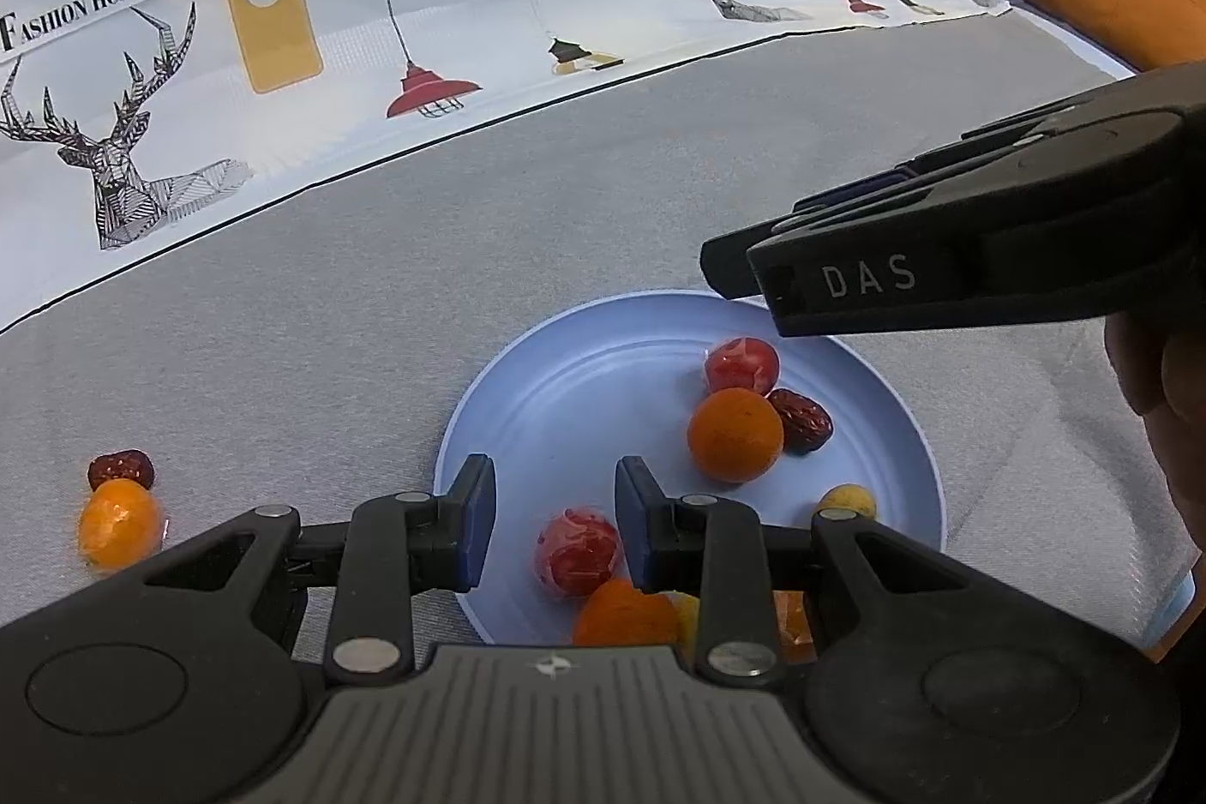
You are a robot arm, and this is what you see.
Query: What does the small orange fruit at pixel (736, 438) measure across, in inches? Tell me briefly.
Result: The width across the small orange fruit at pixel (736, 438) works out to 1.5 in.
